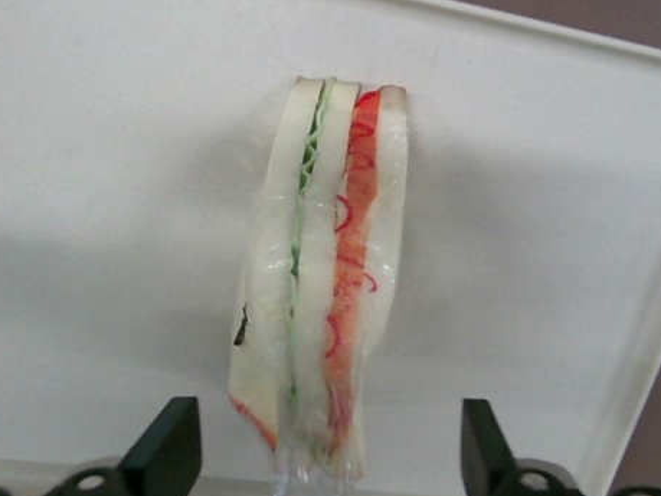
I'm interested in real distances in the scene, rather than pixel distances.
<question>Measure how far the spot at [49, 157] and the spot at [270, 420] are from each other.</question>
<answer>14.0 cm.</answer>
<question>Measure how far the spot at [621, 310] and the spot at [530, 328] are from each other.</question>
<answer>4.7 cm.</answer>
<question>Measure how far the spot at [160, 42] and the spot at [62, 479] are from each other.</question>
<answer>22.0 cm.</answer>
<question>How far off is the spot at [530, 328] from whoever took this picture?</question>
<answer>27.2 cm.</answer>
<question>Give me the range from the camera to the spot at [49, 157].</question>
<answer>23.8 cm.</answer>
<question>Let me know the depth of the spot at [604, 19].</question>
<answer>22.2 cm.</answer>
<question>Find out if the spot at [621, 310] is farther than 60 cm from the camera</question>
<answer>No.</answer>
